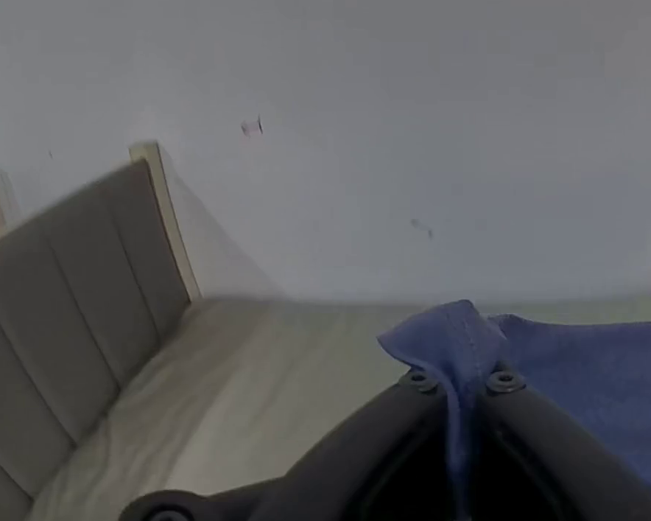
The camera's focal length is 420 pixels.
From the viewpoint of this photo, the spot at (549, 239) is 29.0 inches away.
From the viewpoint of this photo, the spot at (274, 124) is 31.7 inches away.
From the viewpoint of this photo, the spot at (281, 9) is 27.1 inches away.
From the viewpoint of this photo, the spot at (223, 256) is 40.1 inches away.
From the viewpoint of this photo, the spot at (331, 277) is 37.1 inches away.
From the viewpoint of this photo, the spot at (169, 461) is 24.4 inches away.
